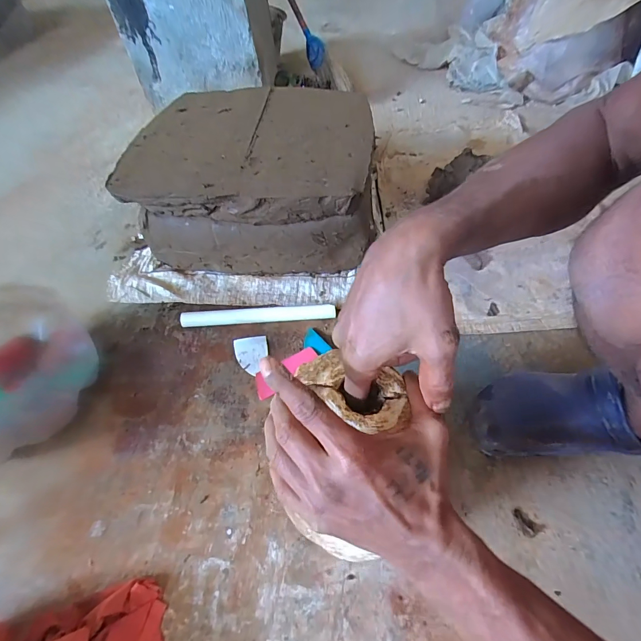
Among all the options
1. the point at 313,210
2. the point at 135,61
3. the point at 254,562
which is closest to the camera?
the point at 254,562

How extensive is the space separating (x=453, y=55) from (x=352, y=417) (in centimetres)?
138.4

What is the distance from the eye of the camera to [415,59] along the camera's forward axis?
138.6cm

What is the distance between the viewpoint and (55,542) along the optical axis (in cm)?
43.8

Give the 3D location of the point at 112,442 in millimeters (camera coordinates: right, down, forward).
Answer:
(-298, 175, 508)

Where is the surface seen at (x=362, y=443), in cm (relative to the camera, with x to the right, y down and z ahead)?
(2.8, 8.2, 23.6)

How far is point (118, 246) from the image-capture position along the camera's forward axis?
0.78 metres

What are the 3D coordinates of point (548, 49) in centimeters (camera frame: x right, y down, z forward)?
(62.3, -73.8, 97.0)

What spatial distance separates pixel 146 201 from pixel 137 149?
4.90 inches

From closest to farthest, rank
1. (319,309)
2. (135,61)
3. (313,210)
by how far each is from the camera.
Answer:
(313,210) → (319,309) → (135,61)

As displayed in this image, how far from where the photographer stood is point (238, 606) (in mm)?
394

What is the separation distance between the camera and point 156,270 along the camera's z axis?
720 millimetres

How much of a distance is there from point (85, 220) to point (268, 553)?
835 mm

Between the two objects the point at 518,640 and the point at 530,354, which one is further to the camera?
the point at 530,354

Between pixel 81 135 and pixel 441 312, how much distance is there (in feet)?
4.51

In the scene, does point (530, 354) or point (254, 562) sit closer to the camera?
point (254, 562)

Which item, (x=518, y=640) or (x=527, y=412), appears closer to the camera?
(x=518, y=640)

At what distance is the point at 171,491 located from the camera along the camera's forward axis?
1.530ft

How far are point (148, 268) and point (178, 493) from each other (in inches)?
17.92

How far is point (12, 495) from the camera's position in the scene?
46.9 cm

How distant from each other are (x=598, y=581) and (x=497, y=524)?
10.7cm

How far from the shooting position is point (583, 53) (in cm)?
99.3

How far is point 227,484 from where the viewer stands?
470mm
